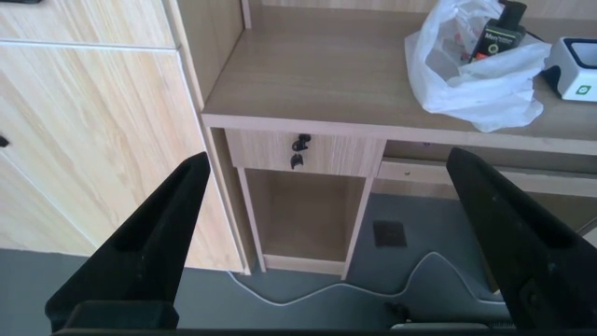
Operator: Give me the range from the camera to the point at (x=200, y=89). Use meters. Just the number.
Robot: 0.492
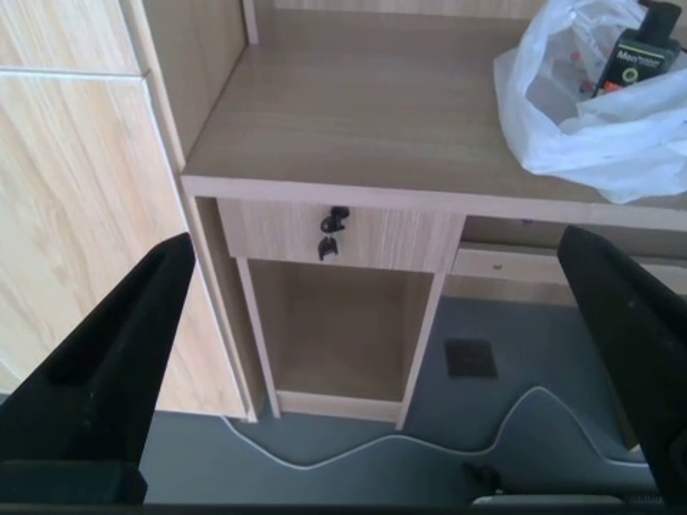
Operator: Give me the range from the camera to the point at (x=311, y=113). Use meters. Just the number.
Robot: 0.588
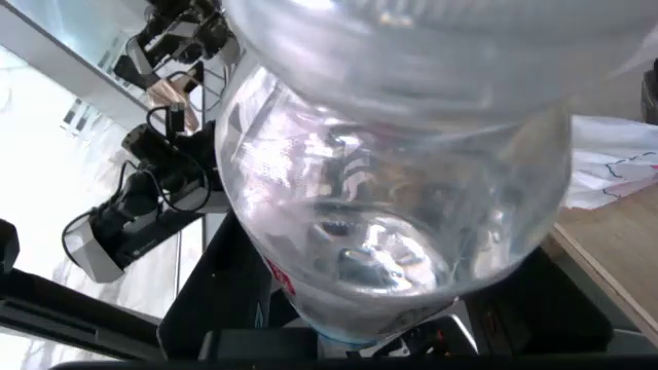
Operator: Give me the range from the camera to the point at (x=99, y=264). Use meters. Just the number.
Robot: 0.728
